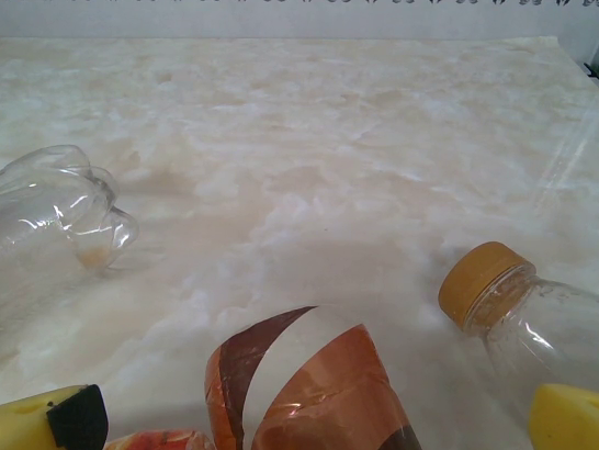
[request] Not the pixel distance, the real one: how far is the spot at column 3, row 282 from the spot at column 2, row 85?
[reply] roughly 23.2 cm
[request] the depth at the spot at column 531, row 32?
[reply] roughly 41.8 cm
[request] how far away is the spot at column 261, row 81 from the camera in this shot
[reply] roughly 36.7 cm
